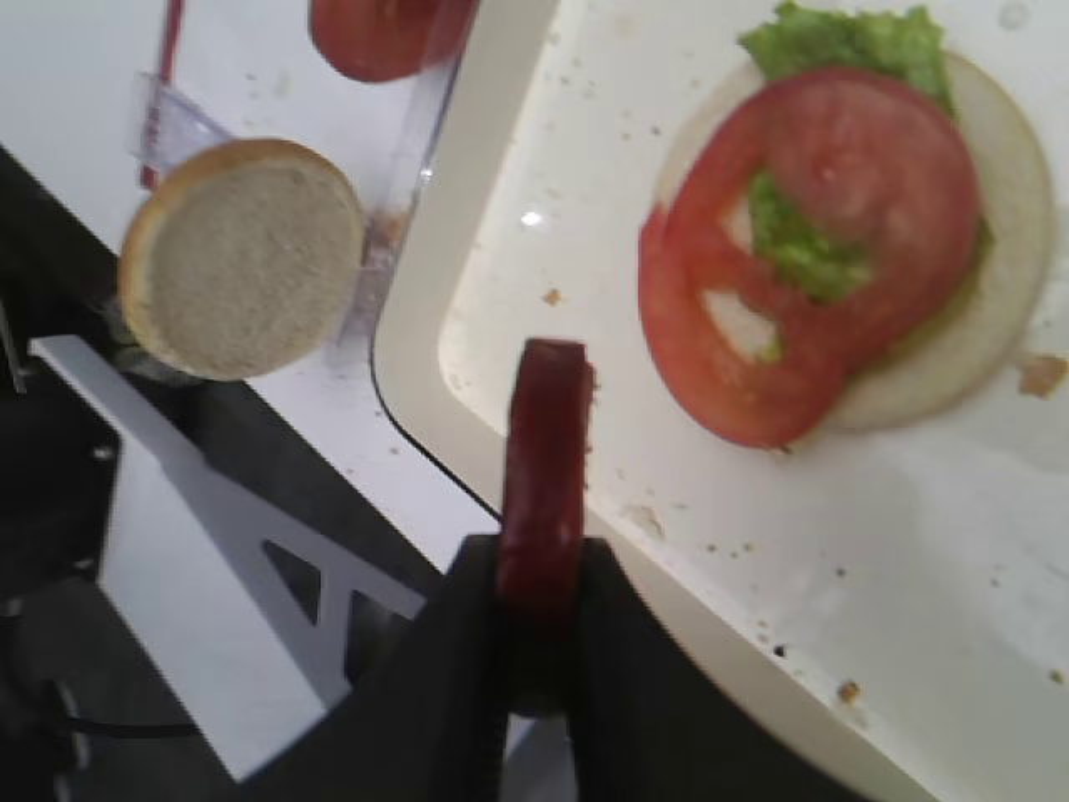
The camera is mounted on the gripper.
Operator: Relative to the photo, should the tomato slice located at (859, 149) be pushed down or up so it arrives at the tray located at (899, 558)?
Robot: down
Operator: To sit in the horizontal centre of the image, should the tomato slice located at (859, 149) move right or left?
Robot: left
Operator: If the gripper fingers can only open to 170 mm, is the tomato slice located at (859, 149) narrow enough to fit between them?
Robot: yes
